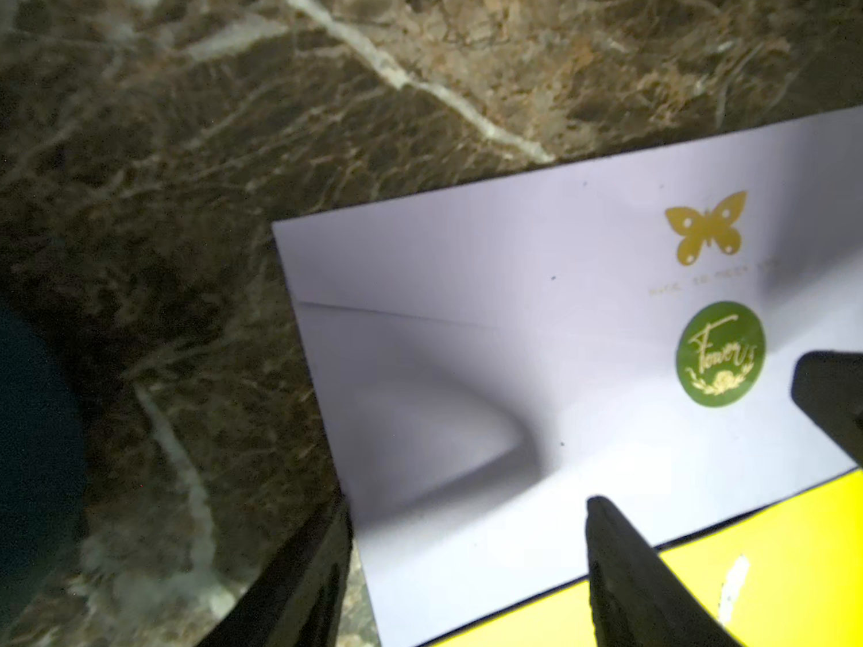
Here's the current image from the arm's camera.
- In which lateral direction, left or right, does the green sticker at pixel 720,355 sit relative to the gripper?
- Right
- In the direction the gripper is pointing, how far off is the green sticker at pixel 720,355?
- 1.4 inches
